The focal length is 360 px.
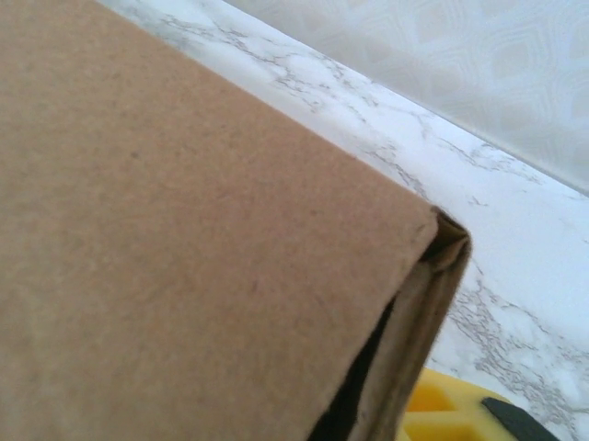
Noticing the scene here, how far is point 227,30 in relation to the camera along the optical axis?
0.309m

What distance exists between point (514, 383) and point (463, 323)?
40mm

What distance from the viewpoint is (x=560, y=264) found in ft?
0.804

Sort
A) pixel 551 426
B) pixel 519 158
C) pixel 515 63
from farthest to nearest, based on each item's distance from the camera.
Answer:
pixel 519 158
pixel 515 63
pixel 551 426

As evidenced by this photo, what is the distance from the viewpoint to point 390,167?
0.263m

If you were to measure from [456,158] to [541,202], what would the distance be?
0.071 meters

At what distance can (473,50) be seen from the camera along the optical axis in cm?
26.9

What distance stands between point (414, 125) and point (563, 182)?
0.435 ft

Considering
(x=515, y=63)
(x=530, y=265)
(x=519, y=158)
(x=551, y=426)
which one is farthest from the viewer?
(x=519, y=158)

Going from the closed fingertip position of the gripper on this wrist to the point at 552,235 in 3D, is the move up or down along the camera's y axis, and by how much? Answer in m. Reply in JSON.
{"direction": "up", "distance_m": 0.027}

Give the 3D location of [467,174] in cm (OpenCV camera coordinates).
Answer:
(13.0, -3.7, 27.2)

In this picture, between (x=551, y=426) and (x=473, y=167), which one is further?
(x=473, y=167)

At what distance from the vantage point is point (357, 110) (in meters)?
0.286

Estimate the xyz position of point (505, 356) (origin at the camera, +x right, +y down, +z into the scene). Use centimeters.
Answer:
(12.2, 7.7, 20.7)

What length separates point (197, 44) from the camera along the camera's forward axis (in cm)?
29.5

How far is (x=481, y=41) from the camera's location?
0.859 feet

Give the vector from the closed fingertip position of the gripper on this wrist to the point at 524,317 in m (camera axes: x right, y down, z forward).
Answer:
(0.141, 0.022, 0.128)

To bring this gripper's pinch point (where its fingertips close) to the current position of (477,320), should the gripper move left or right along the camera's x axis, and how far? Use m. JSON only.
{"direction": "right", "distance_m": 0.109}

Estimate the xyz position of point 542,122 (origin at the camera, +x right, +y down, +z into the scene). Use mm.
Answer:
(196, -80, 283)

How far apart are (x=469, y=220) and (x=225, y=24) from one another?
10.16 inches

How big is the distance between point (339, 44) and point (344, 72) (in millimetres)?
30

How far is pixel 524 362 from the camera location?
20.7cm

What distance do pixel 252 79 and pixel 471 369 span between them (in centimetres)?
25.0

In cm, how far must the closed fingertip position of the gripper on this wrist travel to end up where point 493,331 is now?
17.1

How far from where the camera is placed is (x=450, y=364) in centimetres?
20.0

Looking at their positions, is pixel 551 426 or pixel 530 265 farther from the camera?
pixel 530 265
